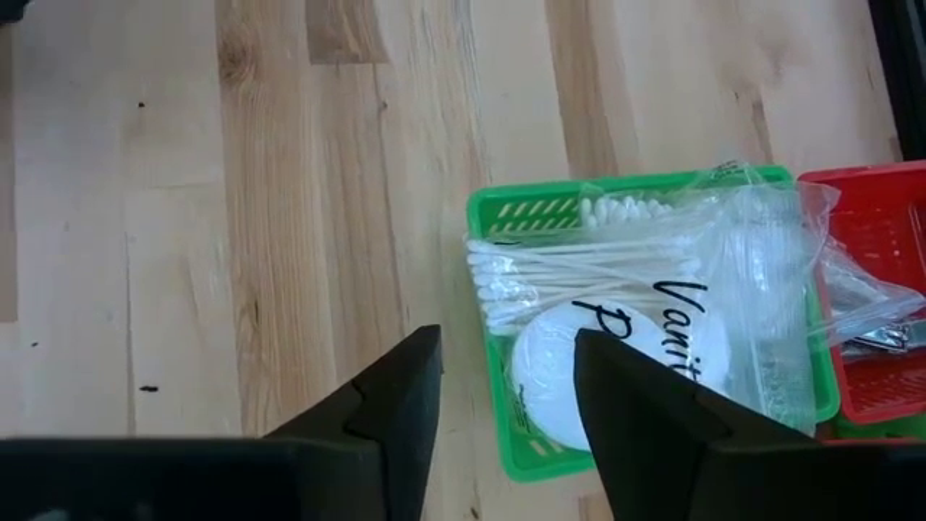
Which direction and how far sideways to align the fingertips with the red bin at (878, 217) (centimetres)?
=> 24.1 cm right
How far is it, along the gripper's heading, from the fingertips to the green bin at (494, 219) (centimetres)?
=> 8.9 cm
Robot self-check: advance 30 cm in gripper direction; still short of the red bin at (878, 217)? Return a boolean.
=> False
